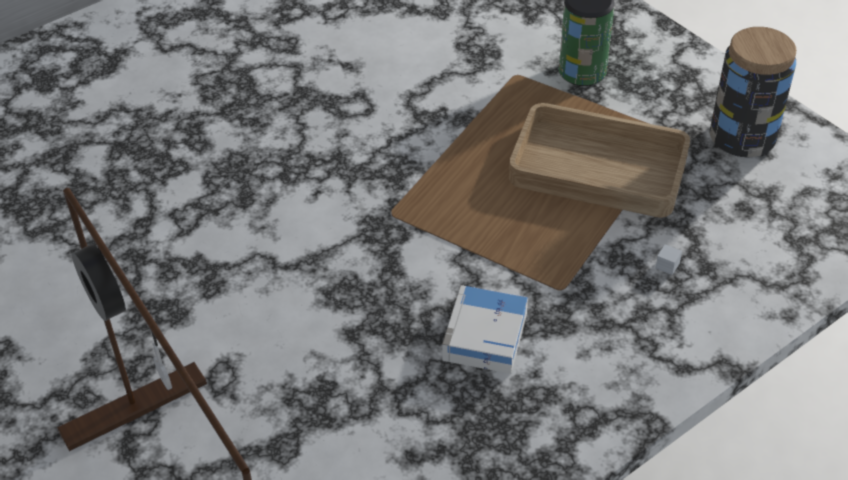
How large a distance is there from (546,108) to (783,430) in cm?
89.8

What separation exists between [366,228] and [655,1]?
1770mm

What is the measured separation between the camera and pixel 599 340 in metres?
1.401

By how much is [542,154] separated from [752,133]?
264 mm

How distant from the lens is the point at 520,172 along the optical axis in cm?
154.9

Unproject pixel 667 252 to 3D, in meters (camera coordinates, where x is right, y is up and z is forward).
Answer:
(0.286, -0.015, 1.463)

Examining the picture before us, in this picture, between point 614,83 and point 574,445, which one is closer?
point 574,445

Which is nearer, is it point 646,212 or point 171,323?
point 171,323

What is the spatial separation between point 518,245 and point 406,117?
0.275 m

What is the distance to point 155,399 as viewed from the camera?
1.339 metres

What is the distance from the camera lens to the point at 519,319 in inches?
54.53

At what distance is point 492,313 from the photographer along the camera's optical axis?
1392 mm

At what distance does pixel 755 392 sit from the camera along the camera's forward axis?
2.256 meters

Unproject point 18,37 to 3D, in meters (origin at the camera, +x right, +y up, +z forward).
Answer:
(-0.586, 0.292, 1.798)

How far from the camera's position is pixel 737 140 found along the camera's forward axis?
5.185 ft

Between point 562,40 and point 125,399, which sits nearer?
point 125,399

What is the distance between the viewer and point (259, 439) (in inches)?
51.81
